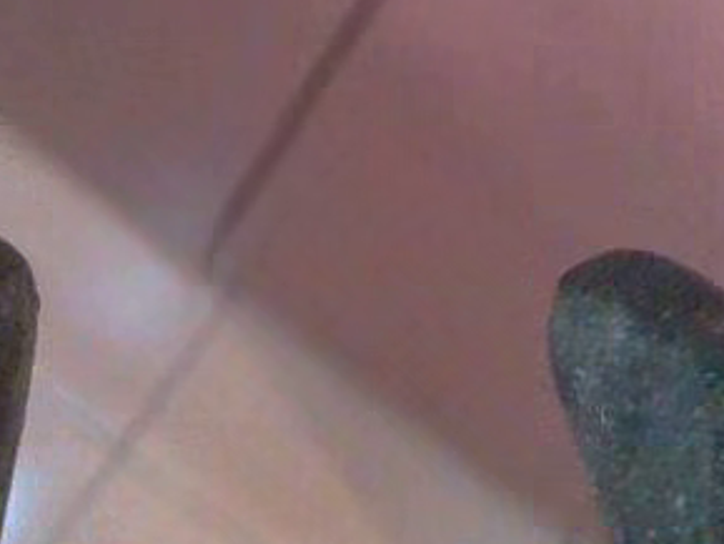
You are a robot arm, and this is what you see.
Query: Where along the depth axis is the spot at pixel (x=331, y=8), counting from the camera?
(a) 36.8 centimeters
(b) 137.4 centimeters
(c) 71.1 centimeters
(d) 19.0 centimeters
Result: (a) 36.8 centimeters
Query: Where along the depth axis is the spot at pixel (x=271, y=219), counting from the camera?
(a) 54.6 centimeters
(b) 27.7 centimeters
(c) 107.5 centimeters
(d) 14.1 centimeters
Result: (a) 54.6 centimeters
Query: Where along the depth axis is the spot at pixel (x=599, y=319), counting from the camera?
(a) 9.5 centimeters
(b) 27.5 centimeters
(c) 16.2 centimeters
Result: (a) 9.5 centimeters
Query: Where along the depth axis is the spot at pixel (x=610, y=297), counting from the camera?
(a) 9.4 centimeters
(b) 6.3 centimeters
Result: (a) 9.4 centimeters
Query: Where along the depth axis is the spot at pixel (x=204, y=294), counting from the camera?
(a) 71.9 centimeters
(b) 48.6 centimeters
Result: (a) 71.9 centimeters
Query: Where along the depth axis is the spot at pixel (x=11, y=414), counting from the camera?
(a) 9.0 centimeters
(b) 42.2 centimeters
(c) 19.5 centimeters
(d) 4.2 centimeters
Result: (a) 9.0 centimeters
